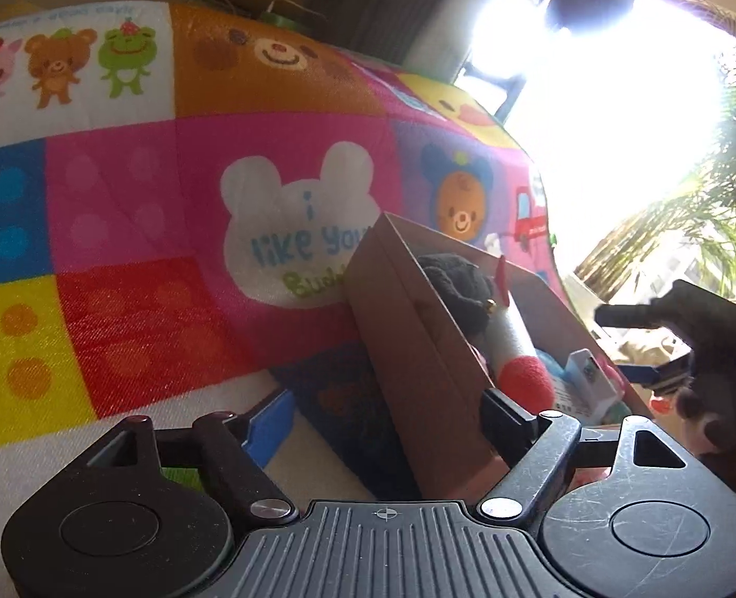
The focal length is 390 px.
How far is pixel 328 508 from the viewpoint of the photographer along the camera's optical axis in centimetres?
6.3

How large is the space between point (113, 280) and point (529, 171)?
55.4cm

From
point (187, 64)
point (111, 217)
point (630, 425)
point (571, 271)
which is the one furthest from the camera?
point (571, 271)

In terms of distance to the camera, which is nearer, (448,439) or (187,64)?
(448,439)

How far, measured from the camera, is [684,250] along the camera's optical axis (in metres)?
1.370

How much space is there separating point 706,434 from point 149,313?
0.375 meters

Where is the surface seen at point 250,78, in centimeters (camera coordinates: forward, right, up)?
(26.5, -9.5, 17.3)

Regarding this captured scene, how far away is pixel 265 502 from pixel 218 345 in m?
0.154

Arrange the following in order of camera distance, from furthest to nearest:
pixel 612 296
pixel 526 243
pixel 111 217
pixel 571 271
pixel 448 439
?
pixel 571 271
pixel 612 296
pixel 526 243
pixel 111 217
pixel 448 439

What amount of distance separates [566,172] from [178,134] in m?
2.361

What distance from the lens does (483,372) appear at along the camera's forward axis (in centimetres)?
17.0

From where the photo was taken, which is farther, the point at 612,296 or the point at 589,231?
the point at 589,231

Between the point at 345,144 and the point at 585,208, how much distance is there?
2.072 meters

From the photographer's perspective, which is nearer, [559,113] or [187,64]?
[187,64]

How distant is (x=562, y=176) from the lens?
209.5 centimetres

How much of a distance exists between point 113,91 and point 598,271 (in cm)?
187.9

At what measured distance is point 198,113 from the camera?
0.794ft

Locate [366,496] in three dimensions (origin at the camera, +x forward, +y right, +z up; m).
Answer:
(0.171, -0.002, -0.094)

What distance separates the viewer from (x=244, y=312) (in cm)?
23.7

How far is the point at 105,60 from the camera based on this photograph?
0.193m

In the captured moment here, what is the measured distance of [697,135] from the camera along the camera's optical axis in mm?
1232

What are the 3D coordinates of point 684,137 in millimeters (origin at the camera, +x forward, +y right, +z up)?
(1296, 1504, 782)

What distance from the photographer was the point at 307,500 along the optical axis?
0.155m
